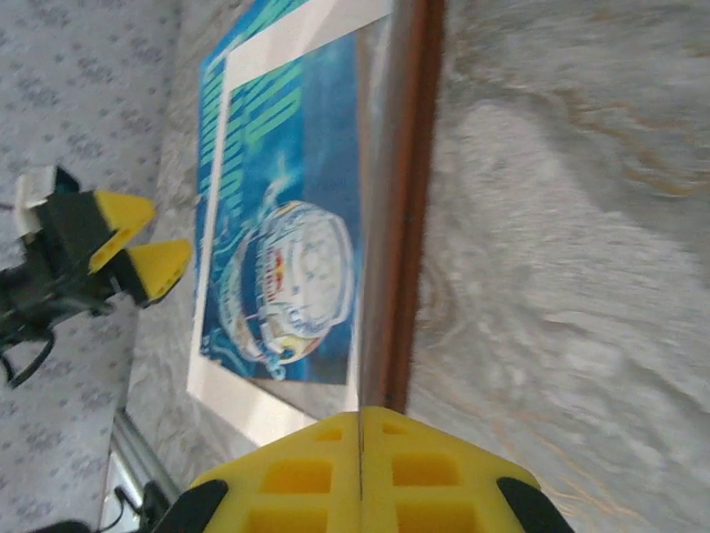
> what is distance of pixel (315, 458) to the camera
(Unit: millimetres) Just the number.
71
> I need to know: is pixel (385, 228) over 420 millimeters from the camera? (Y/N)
N.
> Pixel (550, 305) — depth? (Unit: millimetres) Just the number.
209
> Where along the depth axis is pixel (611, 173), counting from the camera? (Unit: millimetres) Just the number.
194
